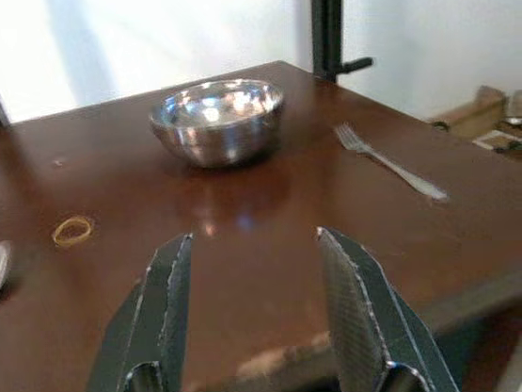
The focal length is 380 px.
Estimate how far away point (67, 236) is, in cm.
36.5
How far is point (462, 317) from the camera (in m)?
0.24
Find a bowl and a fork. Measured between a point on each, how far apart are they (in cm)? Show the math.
Bowl: at (222, 134), depth ≈ 37.2 cm
Fork: at (349, 138), depth ≈ 44.5 cm
Gap in the image plane ≈ 15.1 cm
Depth gap = 44.5 - 37.2 = 7.3 cm
Distance = √(gap in the image plane² + depth gap²) = √(15.1² + 7.3²) = 16.8 cm
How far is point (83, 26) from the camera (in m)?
0.86
